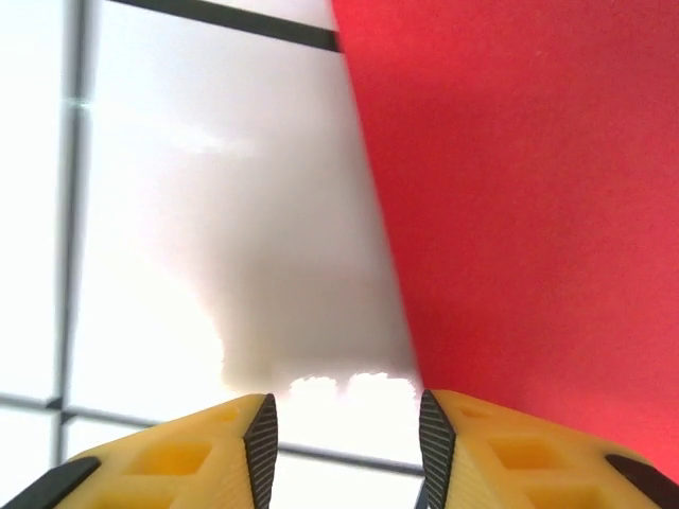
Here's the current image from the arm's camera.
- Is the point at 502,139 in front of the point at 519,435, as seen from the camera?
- No.
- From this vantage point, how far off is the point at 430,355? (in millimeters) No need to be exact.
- Around 106 mm.
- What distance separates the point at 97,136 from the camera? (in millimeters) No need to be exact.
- Around 91 mm.
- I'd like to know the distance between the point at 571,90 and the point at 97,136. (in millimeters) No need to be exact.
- Around 104 mm.
